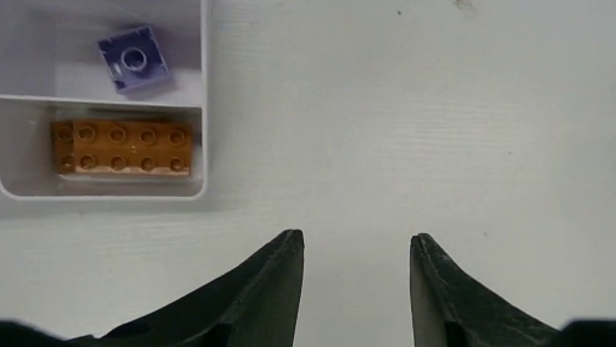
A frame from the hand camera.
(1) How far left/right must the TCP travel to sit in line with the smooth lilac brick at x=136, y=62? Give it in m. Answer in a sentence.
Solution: The lateral move that lines the hand up with the smooth lilac brick at x=136, y=62 is 0.134 meters to the left.
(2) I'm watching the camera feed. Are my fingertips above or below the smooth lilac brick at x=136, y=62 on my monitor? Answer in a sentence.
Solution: In the picture, the fingertips are below the smooth lilac brick at x=136, y=62.
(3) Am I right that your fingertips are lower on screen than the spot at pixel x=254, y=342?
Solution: No.
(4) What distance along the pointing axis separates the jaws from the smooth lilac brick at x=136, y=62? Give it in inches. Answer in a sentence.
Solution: The fingertips would come level with the smooth lilac brick at x=136, y=62 after a forward move of 6.0 inches.
